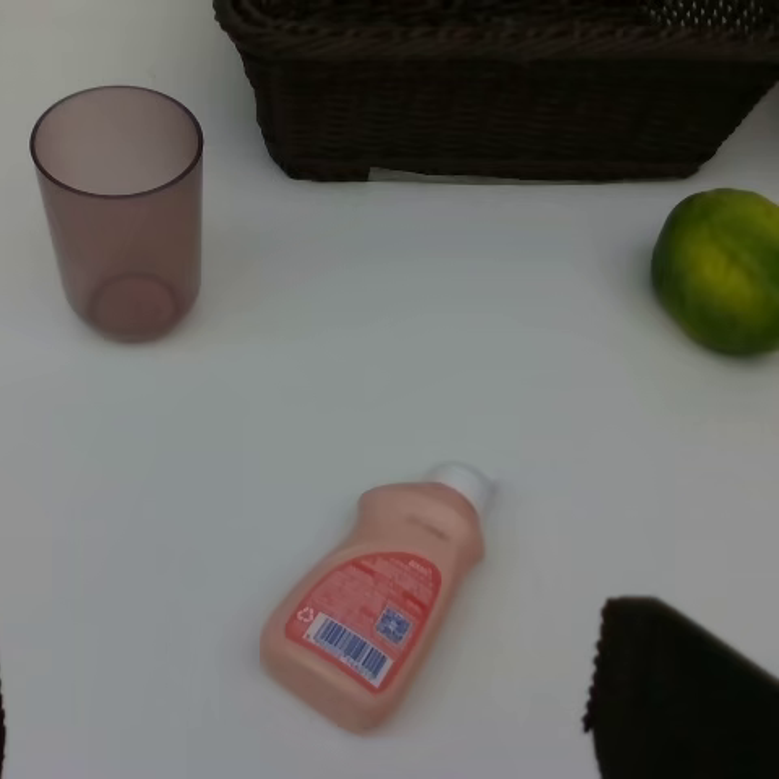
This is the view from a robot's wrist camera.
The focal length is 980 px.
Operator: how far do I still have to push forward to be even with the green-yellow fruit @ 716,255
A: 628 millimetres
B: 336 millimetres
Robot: B
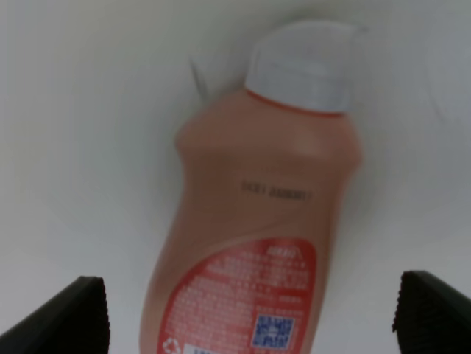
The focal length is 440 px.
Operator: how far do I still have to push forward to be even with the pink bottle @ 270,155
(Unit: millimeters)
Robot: 6 millimetres.
